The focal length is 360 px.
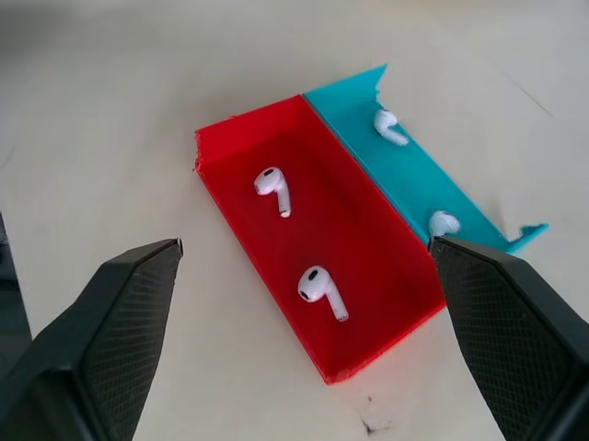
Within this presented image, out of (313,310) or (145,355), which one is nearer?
(145,355)

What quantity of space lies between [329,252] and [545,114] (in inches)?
10.11

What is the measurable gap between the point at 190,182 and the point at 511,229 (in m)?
0.23

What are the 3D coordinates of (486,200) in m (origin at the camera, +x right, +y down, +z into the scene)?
(0.150, -0.014, 0.274)

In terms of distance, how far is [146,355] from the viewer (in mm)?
77

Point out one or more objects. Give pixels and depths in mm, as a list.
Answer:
- red tray [273,187]: 245 mm

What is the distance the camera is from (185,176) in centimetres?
24.4

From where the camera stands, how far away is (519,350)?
6.6 centimetres

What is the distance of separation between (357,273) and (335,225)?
3.7 cm

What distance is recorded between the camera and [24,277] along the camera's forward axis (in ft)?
0.67

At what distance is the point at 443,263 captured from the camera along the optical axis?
9.7cm

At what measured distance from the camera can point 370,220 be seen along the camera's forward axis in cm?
24.4

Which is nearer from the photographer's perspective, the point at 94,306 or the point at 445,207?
the point at 94,306

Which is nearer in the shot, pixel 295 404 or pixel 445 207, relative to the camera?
pixel 295 404

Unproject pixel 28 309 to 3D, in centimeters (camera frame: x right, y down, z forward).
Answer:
(-14.2, 4.9, 19.6)

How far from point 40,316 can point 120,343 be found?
0.557ft

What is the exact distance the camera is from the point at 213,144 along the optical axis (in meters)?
0.25

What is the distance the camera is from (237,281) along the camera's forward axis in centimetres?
21.1
